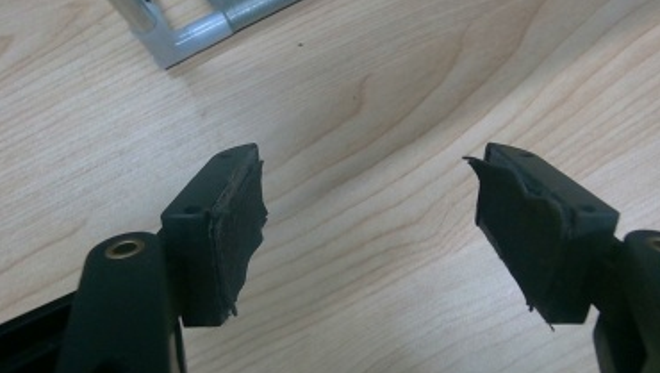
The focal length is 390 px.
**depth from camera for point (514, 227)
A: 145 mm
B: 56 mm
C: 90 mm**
C: 90 mm

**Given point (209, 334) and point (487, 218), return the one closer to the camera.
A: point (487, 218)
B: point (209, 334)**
A: point (487, 218)

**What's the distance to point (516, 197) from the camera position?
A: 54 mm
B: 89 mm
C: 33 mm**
B: 89 mm

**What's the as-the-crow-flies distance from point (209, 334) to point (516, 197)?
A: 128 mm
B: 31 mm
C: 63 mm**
A: 128 mm

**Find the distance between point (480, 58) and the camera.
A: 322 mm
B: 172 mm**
B: 172 mm

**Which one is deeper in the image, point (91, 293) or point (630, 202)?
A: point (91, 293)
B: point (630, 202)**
B: point (630, 202)

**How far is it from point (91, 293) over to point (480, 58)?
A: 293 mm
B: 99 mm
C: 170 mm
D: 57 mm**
C: 170 mm

